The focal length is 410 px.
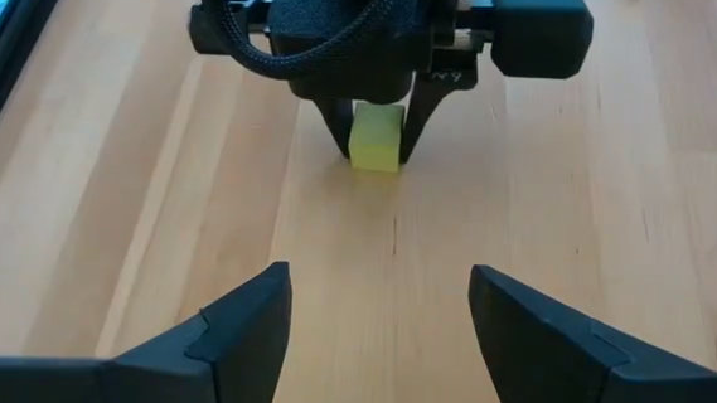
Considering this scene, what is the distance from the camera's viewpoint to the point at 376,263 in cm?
23.9

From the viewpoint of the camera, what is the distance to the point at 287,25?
0.464 ft

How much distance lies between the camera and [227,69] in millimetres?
308

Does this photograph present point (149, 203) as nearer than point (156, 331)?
No

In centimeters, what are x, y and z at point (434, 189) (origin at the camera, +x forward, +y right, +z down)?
(25.6, 4.7, -0.7)

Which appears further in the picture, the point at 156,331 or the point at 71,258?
the point at 71,258

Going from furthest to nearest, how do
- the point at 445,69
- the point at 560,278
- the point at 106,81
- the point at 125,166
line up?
the point at 106,81, the point at 125,166, the point at 560,278, the point at 445,69

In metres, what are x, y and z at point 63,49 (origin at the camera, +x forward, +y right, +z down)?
(0.333, -0.246, -0.127)

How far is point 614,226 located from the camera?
0.237m

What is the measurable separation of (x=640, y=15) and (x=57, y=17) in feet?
1.531

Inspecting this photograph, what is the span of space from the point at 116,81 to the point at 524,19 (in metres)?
0.294

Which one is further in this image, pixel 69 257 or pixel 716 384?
pixel 69 257

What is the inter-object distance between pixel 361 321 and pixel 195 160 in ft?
0.515

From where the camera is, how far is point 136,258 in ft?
0.826

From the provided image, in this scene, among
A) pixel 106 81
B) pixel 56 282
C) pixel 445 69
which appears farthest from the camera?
pixel 106 81

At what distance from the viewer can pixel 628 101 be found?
0.887 ft

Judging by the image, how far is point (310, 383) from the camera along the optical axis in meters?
0.215

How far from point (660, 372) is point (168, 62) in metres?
0.349

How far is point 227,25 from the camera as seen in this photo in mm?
153

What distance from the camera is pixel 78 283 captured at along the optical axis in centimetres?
24.8

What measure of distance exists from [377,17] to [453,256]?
0.148 meters

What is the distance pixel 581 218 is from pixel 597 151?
48mm

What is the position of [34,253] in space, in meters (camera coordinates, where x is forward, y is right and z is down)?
(0.259, -0.214, 0.035)
